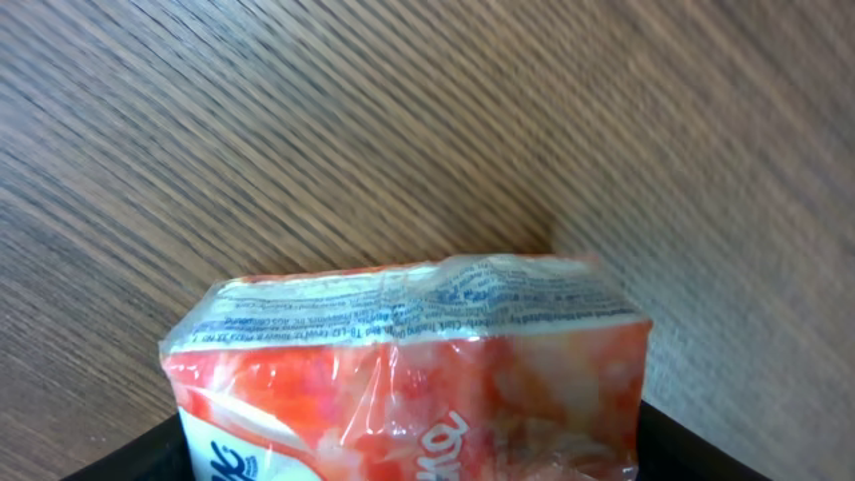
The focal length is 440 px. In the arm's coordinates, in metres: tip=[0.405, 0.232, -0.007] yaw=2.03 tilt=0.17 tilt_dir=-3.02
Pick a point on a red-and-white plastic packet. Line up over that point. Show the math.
Red-and-white plastic packet: at (449, 369)
Spot straight below the gripper: (421, 386)
Offset right in the picture ~ 0.003 m
Offset up in the picture ~ 0.026 m
Picture right, in the arm's axes = (cos(yaw), sin(yaw)) = (cos(2.03), sin(2.03)) = (-0.443, 0.896)
Picture up, in the arm's axes = (-sin(yaw), cos(yaw)) = (-0.896, -0.443)
Move = offset right * picture right + offset up * picture up = 0.003 * (-0.443, 0.896) + 0.026 * (-0.896, -0.443) = (-0.025, -0.009) m
Target = tip + move = (0.405, 0.232) + (-0.025, -0.009) = (0.380, 0.223) m
Length of the move = sqrt((-0.025)**2 + (-0.009)**2) = 0.027 m
Lined up already (within 0.02 m)? 0.027 >= 0.02, so no
